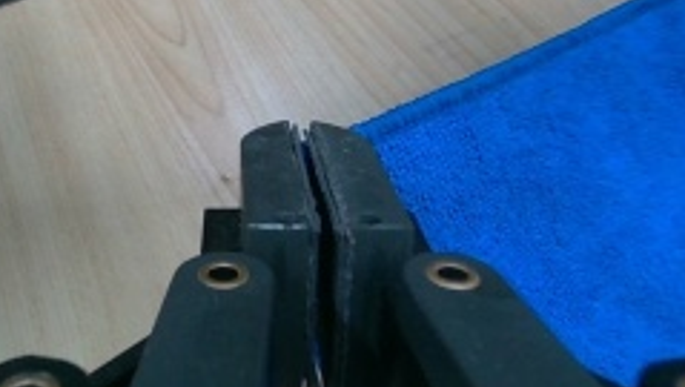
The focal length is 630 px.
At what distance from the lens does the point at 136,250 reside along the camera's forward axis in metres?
0.198

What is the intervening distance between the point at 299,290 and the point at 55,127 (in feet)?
0.575

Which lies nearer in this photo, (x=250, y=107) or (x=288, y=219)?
(x=288, y=219)

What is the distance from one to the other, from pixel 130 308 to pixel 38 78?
0.346 feet

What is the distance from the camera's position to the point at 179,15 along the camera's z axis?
0.829 feet

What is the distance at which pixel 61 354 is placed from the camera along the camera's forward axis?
0.179 metres

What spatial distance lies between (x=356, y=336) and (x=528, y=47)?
0.206 metres

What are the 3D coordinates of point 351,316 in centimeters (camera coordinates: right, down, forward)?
(0.1, 1.5, 8.0)

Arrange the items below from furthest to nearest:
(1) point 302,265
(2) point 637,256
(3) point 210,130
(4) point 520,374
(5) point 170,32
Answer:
(5) point 170,32, (3) point 210,130, (2) point 637,256, (1) point 302,265, (4) point 520,374

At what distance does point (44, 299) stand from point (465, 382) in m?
0.166

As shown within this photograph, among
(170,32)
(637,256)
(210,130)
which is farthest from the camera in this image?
(170,32)

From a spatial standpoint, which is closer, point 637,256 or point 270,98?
point 637,256

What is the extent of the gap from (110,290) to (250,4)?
0.136 m

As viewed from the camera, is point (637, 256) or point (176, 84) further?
point (176, 84)

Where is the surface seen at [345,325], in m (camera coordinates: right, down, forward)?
(0.000, 0.016, 0.080)

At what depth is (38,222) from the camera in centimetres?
19.9

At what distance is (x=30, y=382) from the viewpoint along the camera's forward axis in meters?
0.055

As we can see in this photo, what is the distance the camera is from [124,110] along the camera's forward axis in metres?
0.225

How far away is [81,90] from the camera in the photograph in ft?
0.750

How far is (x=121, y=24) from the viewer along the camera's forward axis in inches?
9.74

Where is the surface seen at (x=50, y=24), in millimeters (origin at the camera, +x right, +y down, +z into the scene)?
(-124, -71, 244)

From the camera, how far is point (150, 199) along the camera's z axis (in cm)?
20.8

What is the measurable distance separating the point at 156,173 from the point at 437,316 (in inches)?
6.53
